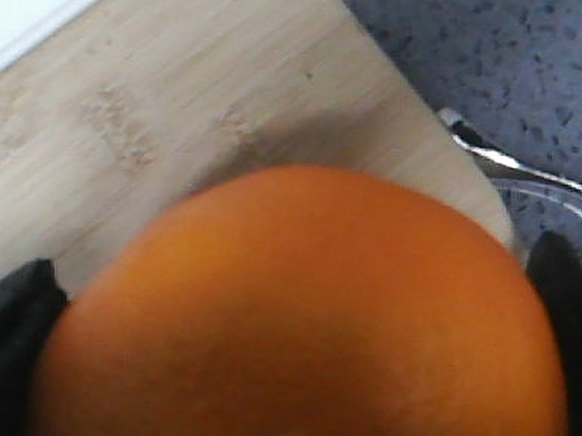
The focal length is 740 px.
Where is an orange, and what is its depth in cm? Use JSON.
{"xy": [311, 335], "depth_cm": 8.1}
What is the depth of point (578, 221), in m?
0.154
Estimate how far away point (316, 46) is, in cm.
15.2
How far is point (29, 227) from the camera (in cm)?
15.5
